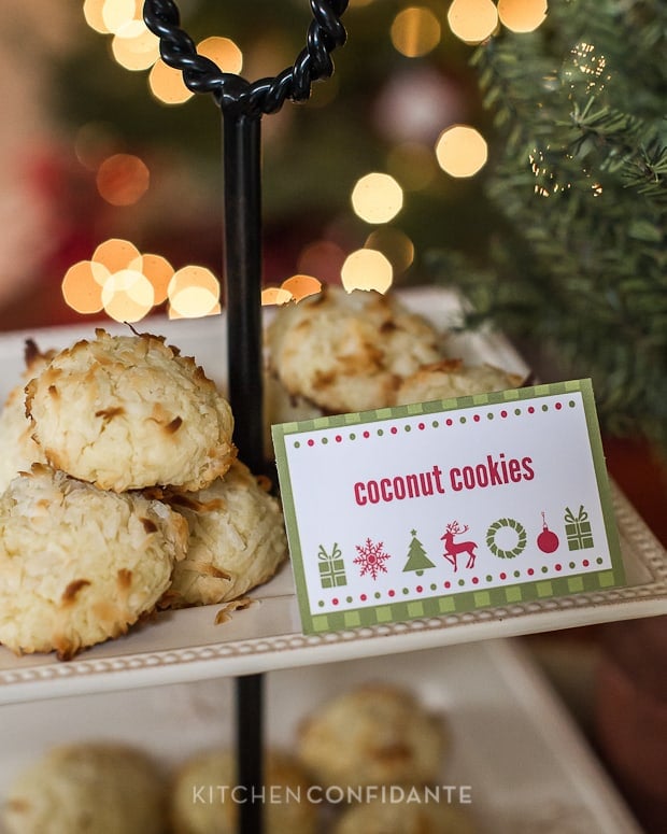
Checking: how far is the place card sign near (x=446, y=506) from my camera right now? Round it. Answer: About 37 centimeters
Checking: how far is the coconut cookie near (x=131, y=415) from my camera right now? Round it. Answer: About 36 centimeters
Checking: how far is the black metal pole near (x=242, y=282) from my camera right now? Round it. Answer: About 39 centimeters
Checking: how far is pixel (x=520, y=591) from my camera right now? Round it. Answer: About 38 centimeters
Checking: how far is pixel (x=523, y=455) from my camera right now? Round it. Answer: About 38 centimeters
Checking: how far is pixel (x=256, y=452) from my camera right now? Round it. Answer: About 42 centimeters
